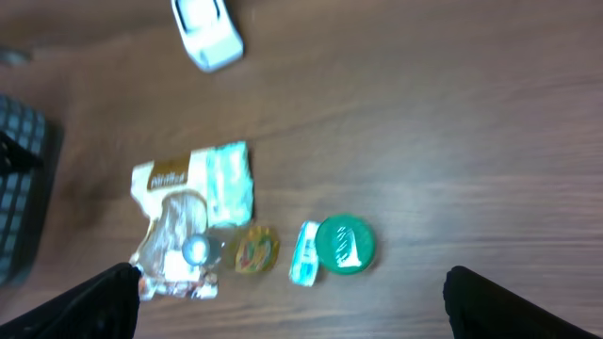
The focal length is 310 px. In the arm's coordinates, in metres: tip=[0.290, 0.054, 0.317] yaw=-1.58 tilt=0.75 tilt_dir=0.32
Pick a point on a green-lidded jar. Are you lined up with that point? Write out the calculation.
Green-lidded jar: pixel (346, 244)
Where the gripper would land if it went straight down: (368, 261)
Offset right in the picture ~ -0.022 m
Offset up in the picture ~ 0.018 m
Picture right, in the arm's axes = (cos(yaw), sin(yaw)) = (cos(-1.58), sin(-1.58)) = (-0.009, -1.000)
Picture up, in the arm's axes = (-sin(yaw), cos(yaw)) = (1.000, -0.009)
Move = offset right * picture right + offset up * picture up = -0.022 * (-0.009, -1.000) + 0.018 * (1.000, -0.009) = (0.018, 0.022) m
Target = tip + move = (0.290, 0.054) + (0.018, 0.022) = (0.308, 0.076) m
Distance to move = sqrt(0.018**2 + 0.022**2) = 0.028 m
Lined up (within 0.02 m)? 0.028 >= 0.02, so no
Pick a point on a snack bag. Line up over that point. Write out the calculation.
Snack bag: pixel (191, 188)
Where the gripper would land if it went straight down: (368, 261)
Offset right in the picture ~ -0.273 m
Offset up in the picture ~ 0.106 m
Picture right, in the arm's axes = (cos(yaw), sin(yaw)) = (cos(-1.58), sin(-1.58)) = (-0.009, -1.000)
Picture up, in the arm's axes = (-sin(yaw), cos(yaw)) = (1.000, -0.009)
Move = offset right * picture right + offset up * picture up = -0.273 * (-0.009, -1.000) + 0.106 * (1.000, -0.009) = (0.108, 0.272) m
Target = tip + move = (0.290, 0.054) + (0.108, 0.272) = (0.398, 0.326) m
Distance to move = sqrt(0.108**2 + 0.272**2) = 0.293 m
Lined up before moving (within 0.02 m)? 0.293 >= 0.02, so no
